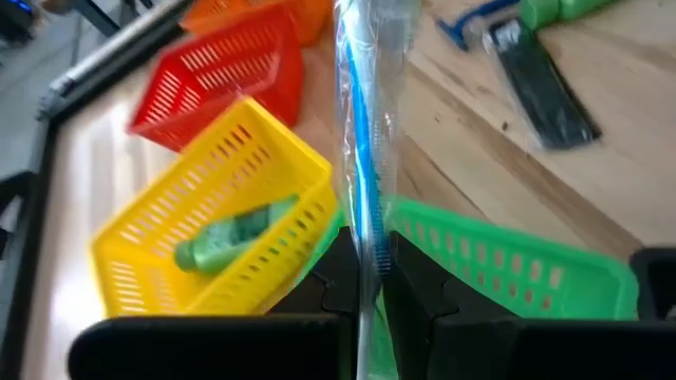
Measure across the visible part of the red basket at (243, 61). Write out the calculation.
True size ≈ 16.9 cm
Edge pixels: (143, 97), (301, 61)
Size in the image = √((301 − 143)² + (97 − 61)²) = 162 px
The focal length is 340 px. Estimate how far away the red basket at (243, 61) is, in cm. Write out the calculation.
Distance = focal length × true size ÷ size in the image = 340 × 16.9 ÷ 162 = 35.5 cm
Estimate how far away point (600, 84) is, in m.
0.216
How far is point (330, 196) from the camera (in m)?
0.186
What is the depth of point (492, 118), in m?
0.236
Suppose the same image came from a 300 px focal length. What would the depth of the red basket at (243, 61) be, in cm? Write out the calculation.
Distance = focal length × true size ÷ size in the image = 300 × 16.9 ÷ 162 = 31.3 cm
